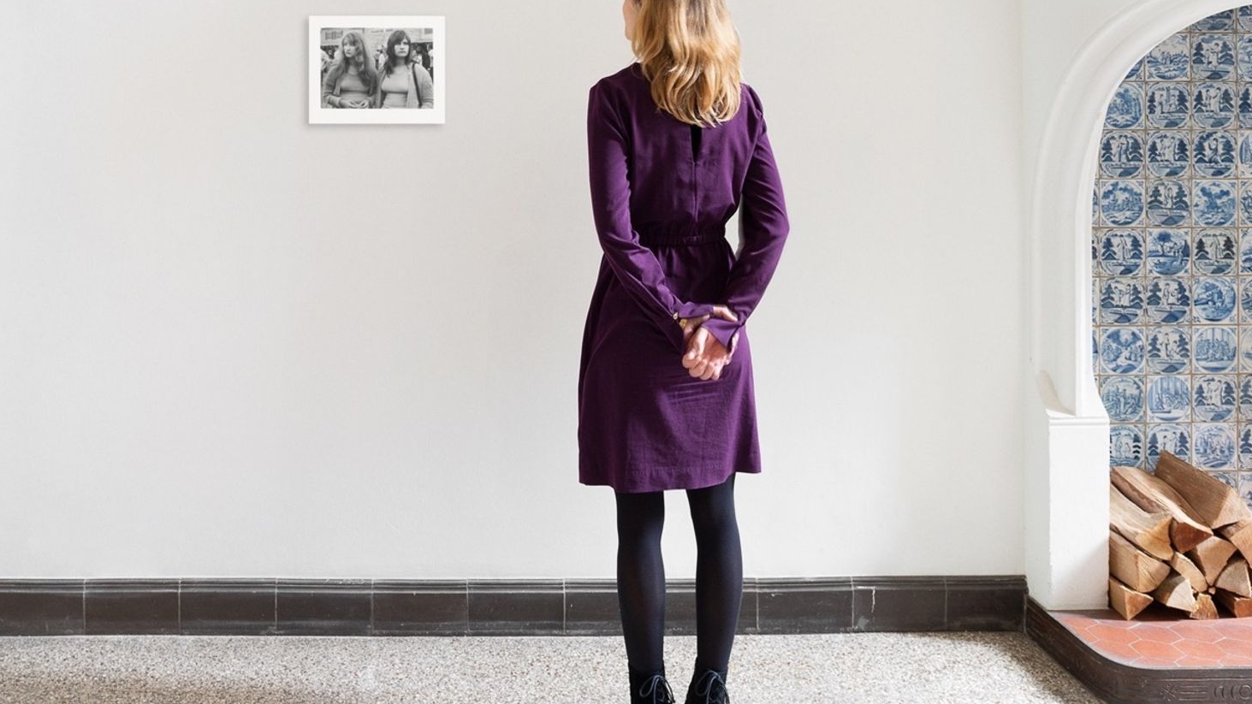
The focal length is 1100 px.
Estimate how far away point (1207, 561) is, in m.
2.984
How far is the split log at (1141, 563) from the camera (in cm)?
296.5
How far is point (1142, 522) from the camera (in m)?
3.055
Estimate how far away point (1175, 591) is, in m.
2.912
